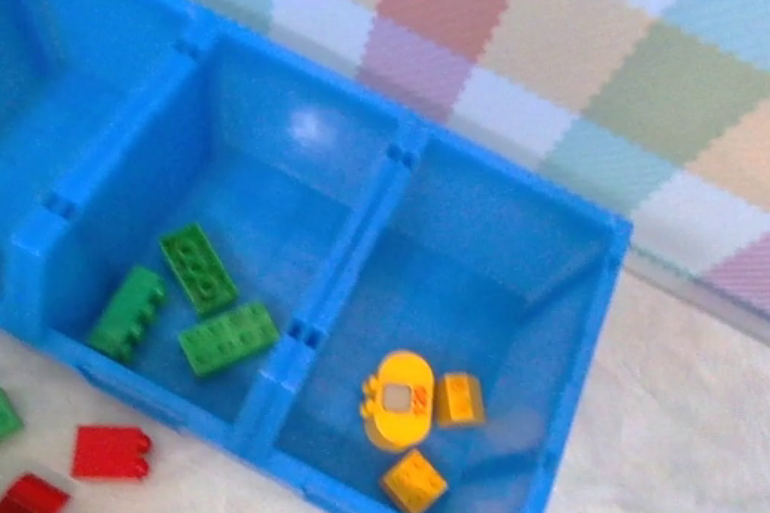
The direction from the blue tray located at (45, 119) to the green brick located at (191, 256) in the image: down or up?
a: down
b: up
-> a
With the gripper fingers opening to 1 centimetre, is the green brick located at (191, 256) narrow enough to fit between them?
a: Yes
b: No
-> b
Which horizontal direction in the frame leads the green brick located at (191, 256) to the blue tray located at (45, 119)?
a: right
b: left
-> b
